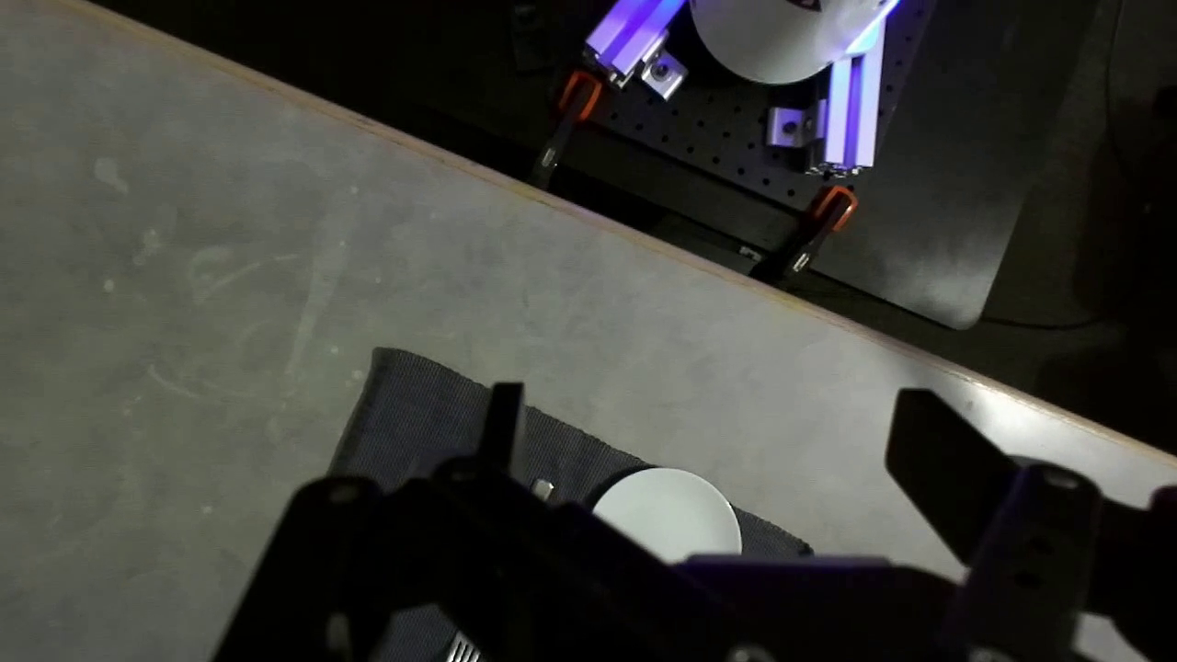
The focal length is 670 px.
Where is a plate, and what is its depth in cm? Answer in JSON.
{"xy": [664, 507], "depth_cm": 59.4}
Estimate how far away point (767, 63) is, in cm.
56.0
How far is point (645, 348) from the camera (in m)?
0.603
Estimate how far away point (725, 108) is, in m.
0.626
